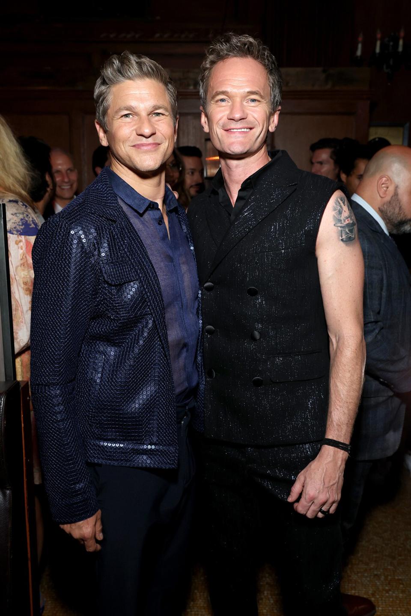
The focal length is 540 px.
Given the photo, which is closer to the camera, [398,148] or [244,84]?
[244,84]

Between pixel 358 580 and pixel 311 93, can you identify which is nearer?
pixel 358 580

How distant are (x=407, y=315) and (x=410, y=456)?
1605 mm

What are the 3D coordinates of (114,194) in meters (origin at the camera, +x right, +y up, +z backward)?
(-0.25, 0.31, -1.47)

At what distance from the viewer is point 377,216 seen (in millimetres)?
2389

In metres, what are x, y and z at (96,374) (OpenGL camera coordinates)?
(-0.29, -0.18, -1.42)

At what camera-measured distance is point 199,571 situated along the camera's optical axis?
247 cm

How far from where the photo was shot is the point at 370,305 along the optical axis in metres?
2.12

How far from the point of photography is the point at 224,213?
1.68 metres

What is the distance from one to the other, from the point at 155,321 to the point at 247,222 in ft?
1.32

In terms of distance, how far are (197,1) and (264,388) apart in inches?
269

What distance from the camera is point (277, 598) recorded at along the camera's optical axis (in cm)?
227

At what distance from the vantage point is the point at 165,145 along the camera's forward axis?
1530mm

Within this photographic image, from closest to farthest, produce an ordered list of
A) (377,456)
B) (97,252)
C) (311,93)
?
(97,252) → (377,456) → (311,93)

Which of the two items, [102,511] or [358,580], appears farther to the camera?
[358,580]

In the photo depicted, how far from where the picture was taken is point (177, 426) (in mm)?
1553

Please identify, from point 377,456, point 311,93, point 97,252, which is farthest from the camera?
point 311,93

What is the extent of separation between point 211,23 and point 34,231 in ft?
18.8

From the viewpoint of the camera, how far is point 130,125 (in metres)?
1.49

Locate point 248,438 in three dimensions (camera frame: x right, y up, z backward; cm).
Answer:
(13, -39, -161)

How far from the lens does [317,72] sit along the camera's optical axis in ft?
19.4

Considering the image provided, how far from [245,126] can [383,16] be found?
707cm

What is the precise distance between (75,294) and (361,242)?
129 centimetres
